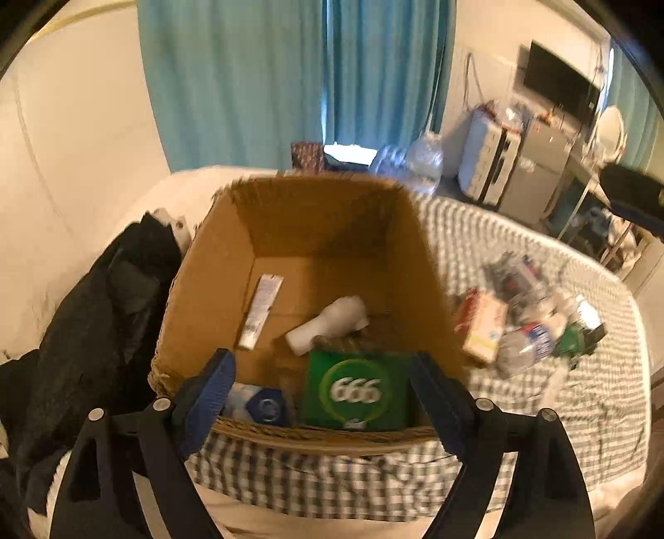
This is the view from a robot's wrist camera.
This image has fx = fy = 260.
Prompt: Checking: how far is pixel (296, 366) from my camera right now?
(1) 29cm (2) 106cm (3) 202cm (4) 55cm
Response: (1)

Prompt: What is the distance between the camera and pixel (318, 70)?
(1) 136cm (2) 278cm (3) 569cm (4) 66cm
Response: (1)

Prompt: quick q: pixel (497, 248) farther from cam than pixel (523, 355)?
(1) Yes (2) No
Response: (1)

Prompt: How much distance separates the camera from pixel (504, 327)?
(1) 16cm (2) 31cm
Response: (2)

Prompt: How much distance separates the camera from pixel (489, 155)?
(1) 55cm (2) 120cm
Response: (2)

